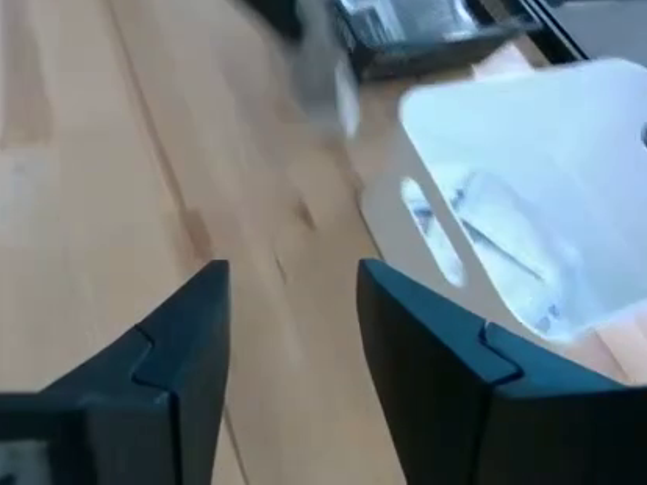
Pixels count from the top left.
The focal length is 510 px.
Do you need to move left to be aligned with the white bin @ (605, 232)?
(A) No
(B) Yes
A
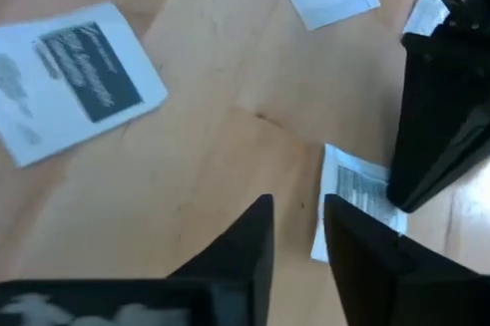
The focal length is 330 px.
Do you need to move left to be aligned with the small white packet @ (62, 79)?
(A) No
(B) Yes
B
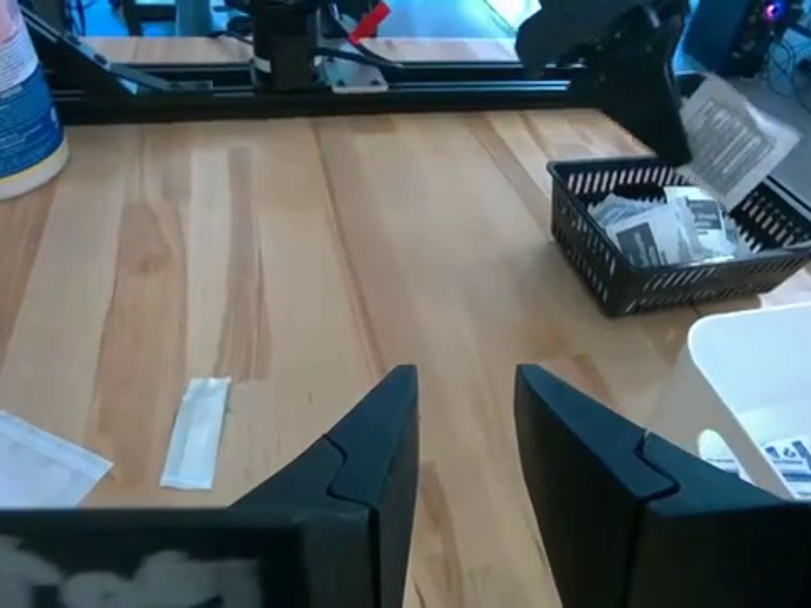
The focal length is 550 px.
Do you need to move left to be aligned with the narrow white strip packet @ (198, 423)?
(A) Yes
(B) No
A
